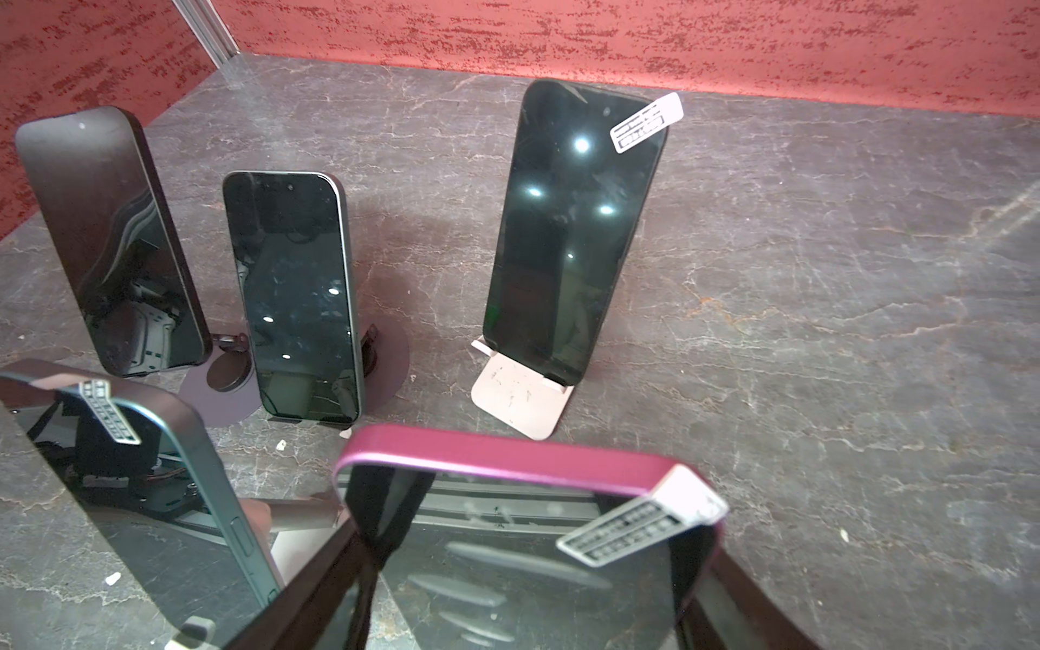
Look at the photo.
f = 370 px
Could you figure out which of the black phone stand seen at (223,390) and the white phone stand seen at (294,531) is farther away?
the black phone stand
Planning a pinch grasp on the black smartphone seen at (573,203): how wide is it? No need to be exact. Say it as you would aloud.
seven centimetres
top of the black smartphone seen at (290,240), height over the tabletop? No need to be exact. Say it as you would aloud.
fourteen centimetres
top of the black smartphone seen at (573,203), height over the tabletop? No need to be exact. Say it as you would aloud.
seventeen centimetres
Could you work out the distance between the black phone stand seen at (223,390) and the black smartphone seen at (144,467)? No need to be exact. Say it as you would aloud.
twenty-two centimetres
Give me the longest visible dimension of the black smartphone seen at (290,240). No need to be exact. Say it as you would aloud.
fourteen centimetres
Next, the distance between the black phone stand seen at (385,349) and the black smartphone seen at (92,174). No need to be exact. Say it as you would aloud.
twenty centimetres
